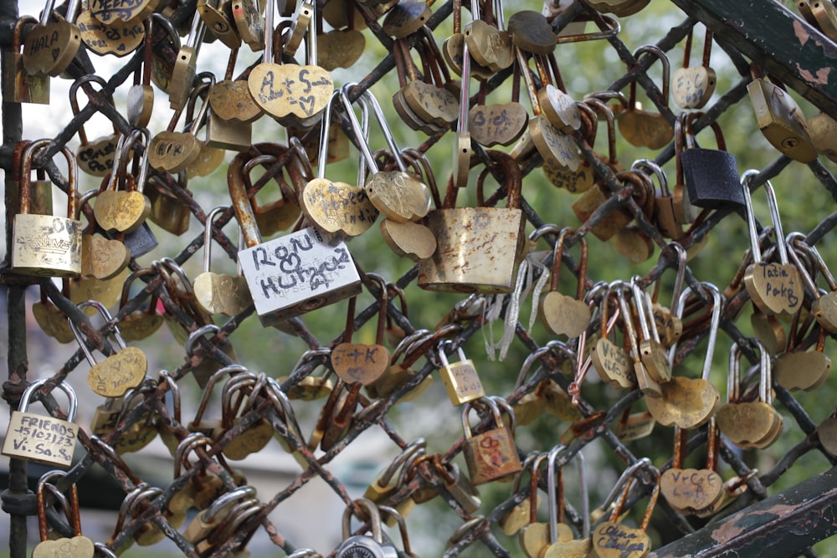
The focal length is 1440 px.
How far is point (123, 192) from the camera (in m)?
0.84
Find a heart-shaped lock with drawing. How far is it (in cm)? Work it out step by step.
Position in the image: (115, 364)
Opposite edges: (84, 301), (126, 391)
Span in the image = √((126 - 84)² + (391 - 301)²) = 99 px
Actual span ≈ 5.8 cm
Depth = focal length · actual span / span in the image = 1440 · 5.8 / 99 = 84.4 cm
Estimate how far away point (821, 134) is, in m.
0.81
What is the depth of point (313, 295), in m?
0.77
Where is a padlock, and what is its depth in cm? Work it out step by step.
Position in the image: (290, 264)
Opposite edges: (227, 179), (332, 303)
Span in the image = √((332 - 227)² + (303 - 179)²) = 162 px
Actual span ≈ 8.7 cm
Depth = focal length · actual span / span in the image = 1440 · 8.7 / 162 = 77.3 cm
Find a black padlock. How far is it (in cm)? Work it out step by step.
Position in the image: (710, 171)
Opposite edges: (690, 114), (723, 206)
Span in the image = √((723 - 690)² + (206 - 114)²) = 98 px
Actual span ≈ 6.0 cm
Depth = focal length · actual span / span in the image = 1440 · 6.0 / 98 = 88.2 cm
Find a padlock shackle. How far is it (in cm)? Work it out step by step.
Position in the image: (711, 325)
Opposite edges: (700, 378), (704, 283)
Span in the image = √((704 - 700)² + (378 - 283)²) = 95 px
Actual span ≈ 5.9 cm
Depth = focal length · actual span / span in the image = 1440 · 5.9 / 95 = 89.4 cm
